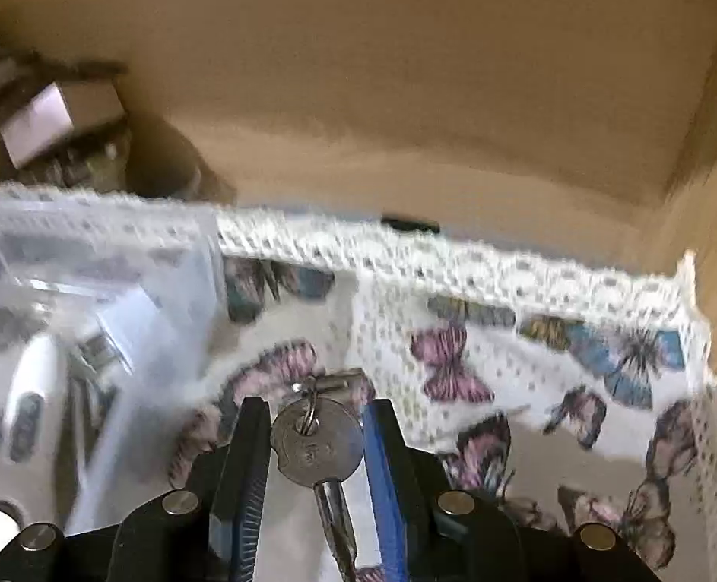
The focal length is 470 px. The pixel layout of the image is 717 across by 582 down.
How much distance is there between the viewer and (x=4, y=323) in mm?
239

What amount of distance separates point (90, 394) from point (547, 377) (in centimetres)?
24.5

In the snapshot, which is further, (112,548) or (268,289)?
(268,289)

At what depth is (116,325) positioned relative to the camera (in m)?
0.210

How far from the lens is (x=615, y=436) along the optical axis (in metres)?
0.224

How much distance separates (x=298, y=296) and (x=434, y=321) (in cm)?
8.2

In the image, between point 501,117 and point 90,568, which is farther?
point 501,117

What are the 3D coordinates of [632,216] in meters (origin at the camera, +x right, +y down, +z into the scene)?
(0.219, -0.059, 0.325)

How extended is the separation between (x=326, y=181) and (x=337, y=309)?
127 millimetres

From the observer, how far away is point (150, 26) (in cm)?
27.8

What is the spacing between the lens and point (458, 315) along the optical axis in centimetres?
27.6

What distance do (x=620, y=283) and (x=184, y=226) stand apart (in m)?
0.267

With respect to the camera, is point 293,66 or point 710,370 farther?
point 293,66

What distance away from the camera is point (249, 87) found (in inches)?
12.18

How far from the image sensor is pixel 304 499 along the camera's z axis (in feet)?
0.642

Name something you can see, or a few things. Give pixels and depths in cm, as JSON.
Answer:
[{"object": "silver key", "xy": [320, 457], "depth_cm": 11.7}, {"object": "bin", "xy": [59, 285], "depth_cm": 26.5}]

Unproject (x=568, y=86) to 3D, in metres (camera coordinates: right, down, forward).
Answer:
(0.143, -0.136, 0.270)

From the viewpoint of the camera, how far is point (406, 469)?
8.9 cm
